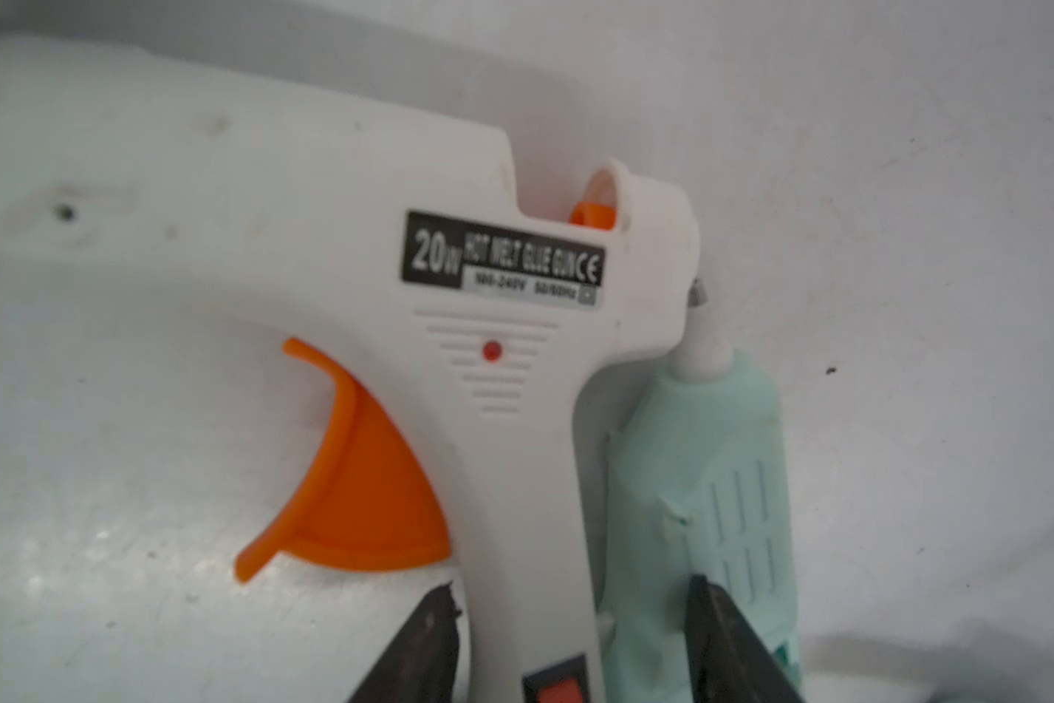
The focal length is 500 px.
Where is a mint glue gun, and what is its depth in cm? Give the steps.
Position in the image: (721, 440)
Endpoints: (606, 531), (789, 518)
Size in the image = sqrt((789 - 606)**2 + (531 - 518)**2) = 183 px
True size ~ 3.7 cm
Distance = focal length * true size / size in the image = 500 * 3.7 / 183 = 10.1 cm
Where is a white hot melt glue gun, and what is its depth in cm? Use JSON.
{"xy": [346, 232], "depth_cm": 6.3}
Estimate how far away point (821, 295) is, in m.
0.118
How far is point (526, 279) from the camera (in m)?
0.070
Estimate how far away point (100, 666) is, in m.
0.087
